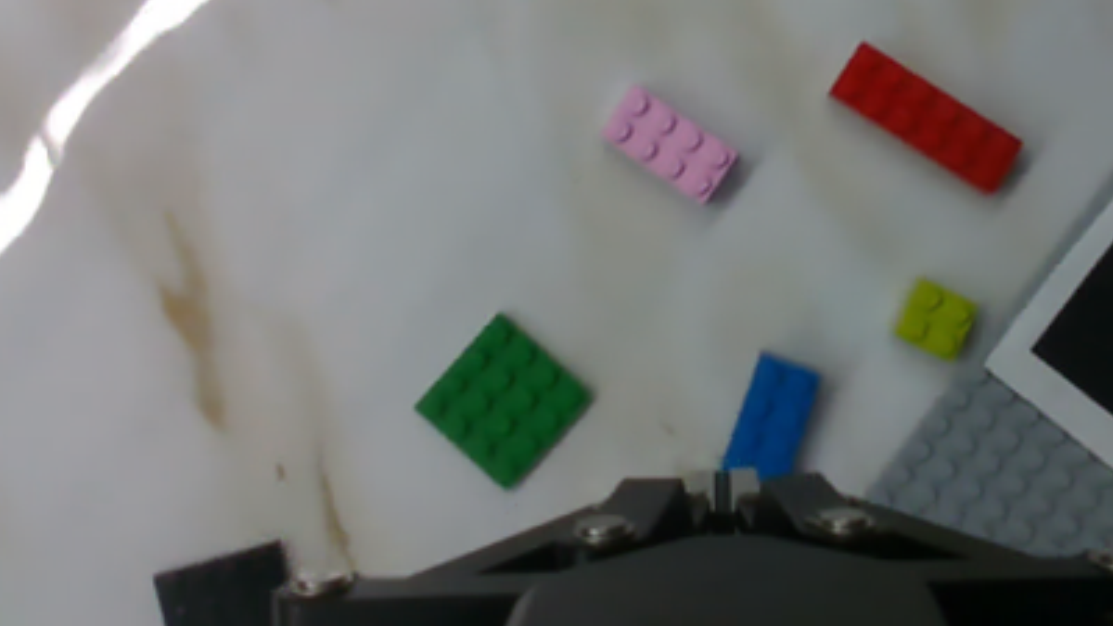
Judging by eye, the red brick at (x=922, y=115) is 31.4 cm from the camera.
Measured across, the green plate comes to 3.2 cm.
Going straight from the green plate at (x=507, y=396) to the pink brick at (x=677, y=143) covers 7.7 cm.
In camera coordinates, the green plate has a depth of 31.8 cm.
